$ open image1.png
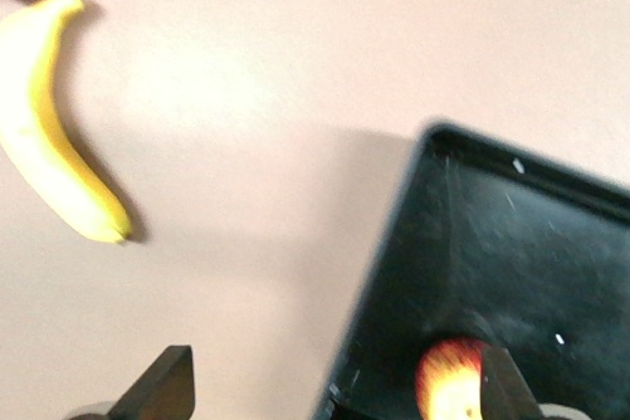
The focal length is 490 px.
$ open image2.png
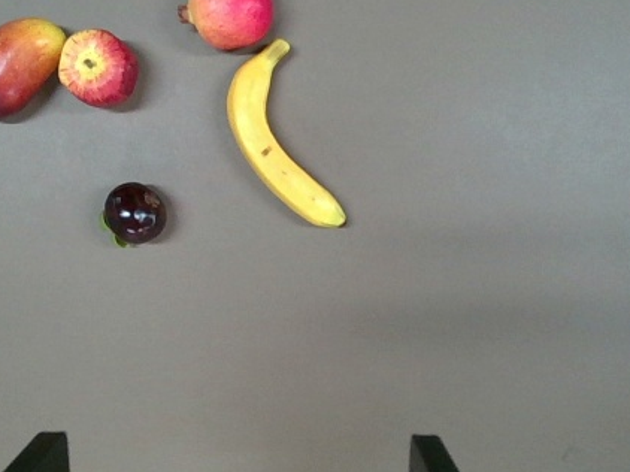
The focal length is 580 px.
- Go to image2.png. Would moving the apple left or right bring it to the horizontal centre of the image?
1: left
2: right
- 2
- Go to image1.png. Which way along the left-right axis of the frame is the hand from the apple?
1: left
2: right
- 1
